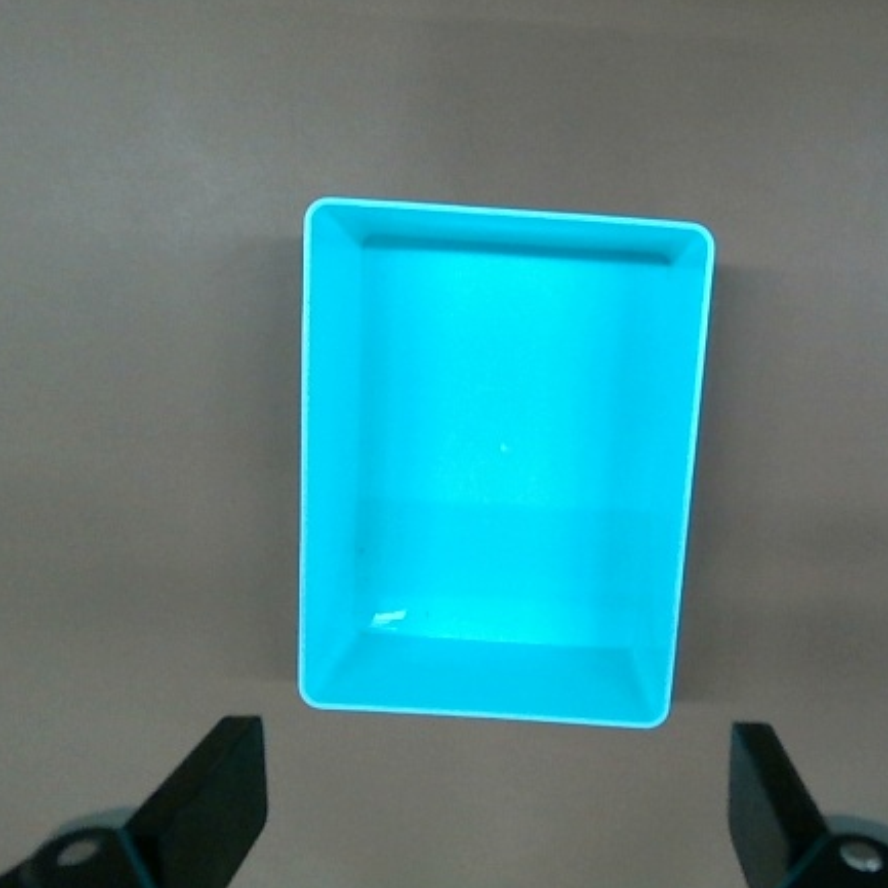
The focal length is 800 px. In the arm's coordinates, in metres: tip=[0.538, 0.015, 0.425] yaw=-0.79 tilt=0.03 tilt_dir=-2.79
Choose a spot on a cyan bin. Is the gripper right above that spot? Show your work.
Cyan bin: pixel (507, 218)
Spot straight below the gripper: (543, 450)
Error right in the picture ~ -0.018 m
Error up in the picture ~ 0.150 m
Picture right, in the arm's axes = (cos(yaw), sin(yaw)) = (cos(-0.79), sin(-0.79)) = (0.704, -0.710)
Picture up, in the arm's axes = (-sin(yaw), cos(yaw)) = (0.710, 0.704)
Move = error right * picture right + error up * picture up = -0.018 * (0.704, -0.710) + 0.150 * (0.710, 0.704) = (0.094, 0.118) m
Goal = tip + move = (0.538, 0.015) + (0.094, 0.118) = (0.632, 0.133) m
Length of the move = sqrt(0.094**2 + 0.118**2) = 0.151 m
Lined up (within 0.02 m)? 0.151 >= 0.02, so no
